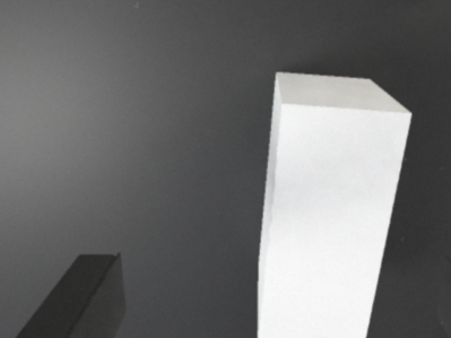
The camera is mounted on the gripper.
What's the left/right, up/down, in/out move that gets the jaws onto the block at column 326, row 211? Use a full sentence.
The end effector reaches the block at column 326, row 211 with its fingertips after moving 16 millimetres right, 12 millimetres up and 25 millimetres forward.
